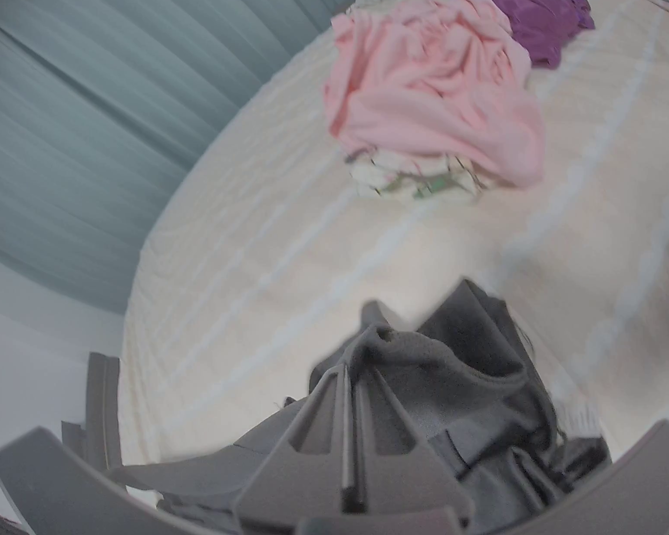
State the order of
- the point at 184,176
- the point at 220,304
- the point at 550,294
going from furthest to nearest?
the point at 184,176, the point at 220,304, the point at 550,294

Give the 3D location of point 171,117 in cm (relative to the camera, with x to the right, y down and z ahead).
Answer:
(-91.7, -80.3, 92.2)

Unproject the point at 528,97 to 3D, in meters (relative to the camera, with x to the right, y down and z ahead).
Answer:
(0.118, -0.102, 0.085)

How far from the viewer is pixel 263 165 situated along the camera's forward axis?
1.263ft

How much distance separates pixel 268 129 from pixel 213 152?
0.450m

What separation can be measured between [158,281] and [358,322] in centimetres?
69.1

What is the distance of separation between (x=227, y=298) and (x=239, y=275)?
3.8cm

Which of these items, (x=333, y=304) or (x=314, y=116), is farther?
(x=314, y=116)

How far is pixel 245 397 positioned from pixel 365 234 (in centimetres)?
21.4

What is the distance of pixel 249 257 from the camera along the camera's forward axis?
11.79 inches

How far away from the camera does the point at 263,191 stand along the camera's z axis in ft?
1.124

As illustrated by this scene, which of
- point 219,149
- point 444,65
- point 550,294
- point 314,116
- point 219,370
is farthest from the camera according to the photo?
point 219,149

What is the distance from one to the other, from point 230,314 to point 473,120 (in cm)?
32.5

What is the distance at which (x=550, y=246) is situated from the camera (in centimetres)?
10.8

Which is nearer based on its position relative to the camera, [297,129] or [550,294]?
[550,294]

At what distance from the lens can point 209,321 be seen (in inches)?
12.22

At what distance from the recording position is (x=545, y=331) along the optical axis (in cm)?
9.8

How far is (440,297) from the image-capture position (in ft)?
0.470

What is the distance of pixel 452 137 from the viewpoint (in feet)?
0.402

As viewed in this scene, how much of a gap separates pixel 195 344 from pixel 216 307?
7.9cm

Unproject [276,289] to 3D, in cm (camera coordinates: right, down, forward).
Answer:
(-6.3, 2.5, 24.3)

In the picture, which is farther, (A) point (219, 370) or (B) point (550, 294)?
(A) point (219, 370)

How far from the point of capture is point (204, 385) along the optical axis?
0.892 ft
